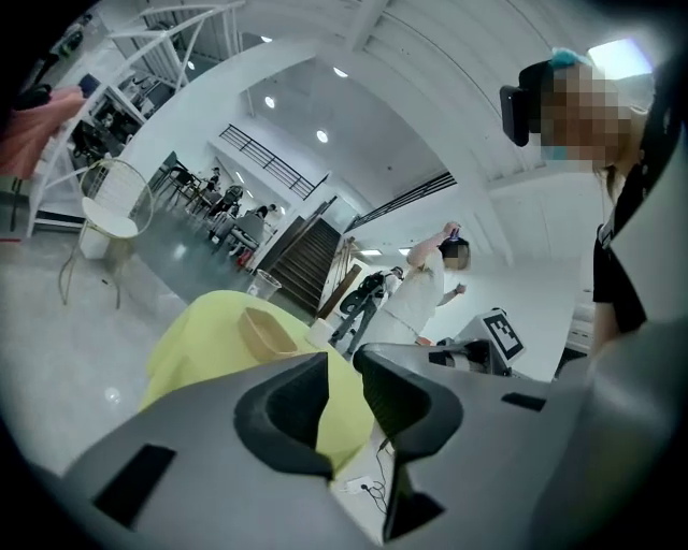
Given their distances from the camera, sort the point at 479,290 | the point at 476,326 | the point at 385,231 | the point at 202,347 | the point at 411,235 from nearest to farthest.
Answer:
the point at 476,326 < the point at 202,347 < the point at 479,290 < the point at 411,235 < the point at 385,231

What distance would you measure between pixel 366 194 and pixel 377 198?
0.590 m

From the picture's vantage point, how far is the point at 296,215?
2597 millimetres

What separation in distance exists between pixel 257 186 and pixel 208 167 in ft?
7.343

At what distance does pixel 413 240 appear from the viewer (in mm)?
3376

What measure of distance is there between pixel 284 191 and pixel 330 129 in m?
3.019

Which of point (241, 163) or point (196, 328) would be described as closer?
point (196, 328)

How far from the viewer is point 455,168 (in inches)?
50.73

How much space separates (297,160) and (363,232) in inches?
179.37

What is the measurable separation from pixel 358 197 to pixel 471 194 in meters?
6.556

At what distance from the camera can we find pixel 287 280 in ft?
9.962

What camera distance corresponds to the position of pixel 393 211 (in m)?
3.341

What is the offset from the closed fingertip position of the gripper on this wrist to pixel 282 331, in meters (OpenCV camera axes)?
(-0.178, 0.105, 0.315)

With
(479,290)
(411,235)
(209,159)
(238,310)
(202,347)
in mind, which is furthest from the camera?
(209,159)

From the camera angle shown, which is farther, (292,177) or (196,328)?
(292,177)

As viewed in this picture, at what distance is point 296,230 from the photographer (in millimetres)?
2632

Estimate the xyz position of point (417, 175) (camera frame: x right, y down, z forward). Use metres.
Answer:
(2.570, -3.444, 4.838)

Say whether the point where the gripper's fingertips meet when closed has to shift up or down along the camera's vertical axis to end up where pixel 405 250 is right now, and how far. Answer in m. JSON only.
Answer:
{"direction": "up", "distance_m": 0.560}

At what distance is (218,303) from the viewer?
1.208ft

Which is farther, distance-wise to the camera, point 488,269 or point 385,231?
point 385,231

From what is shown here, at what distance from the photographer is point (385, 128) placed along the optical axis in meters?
4.004

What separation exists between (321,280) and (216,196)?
335.3 cm

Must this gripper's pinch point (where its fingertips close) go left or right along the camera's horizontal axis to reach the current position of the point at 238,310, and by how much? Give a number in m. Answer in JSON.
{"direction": "left", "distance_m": 0.309}

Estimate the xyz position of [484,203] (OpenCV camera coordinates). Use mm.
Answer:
(1546, -785, 1370)

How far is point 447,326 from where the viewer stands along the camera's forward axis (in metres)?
2.161

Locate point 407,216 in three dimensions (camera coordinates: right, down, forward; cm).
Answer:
(119.0, -107.9, 278.9)

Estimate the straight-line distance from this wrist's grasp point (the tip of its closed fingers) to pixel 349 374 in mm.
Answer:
551
